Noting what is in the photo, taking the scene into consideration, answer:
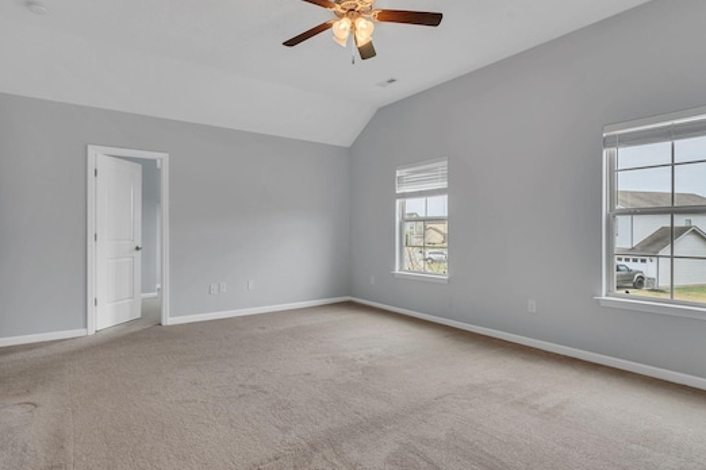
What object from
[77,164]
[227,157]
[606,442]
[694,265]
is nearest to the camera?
[606,442]

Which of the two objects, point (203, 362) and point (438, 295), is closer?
point (203, 362)

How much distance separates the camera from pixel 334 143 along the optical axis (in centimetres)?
640

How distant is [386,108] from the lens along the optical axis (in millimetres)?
5910

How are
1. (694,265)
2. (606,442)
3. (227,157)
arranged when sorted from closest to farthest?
(606,442)
(694,265)
(227,157)

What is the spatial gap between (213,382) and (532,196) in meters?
3.43

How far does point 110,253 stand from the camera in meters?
4.73

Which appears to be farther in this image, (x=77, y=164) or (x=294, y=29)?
(x=77, y=164)

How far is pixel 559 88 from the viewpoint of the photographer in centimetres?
392

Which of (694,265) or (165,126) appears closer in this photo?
(694,265)

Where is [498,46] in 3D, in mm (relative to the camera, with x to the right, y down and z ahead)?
(1423, -1860, 4026)

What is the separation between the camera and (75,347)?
3.95 meters

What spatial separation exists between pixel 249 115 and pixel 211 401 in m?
3.76

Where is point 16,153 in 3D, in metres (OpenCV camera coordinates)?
(-3.43, -0.84, 3.99)

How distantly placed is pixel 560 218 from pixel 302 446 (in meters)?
3.12

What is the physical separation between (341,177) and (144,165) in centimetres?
355

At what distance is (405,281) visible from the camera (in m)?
5.64

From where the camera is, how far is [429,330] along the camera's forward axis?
4.80m

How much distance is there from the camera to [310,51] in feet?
13.5

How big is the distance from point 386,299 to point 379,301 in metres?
0.16

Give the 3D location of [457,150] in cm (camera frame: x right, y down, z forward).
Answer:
(124, -101, 489)

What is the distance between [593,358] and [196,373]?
3.44 metres

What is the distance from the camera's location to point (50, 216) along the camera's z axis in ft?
13.7
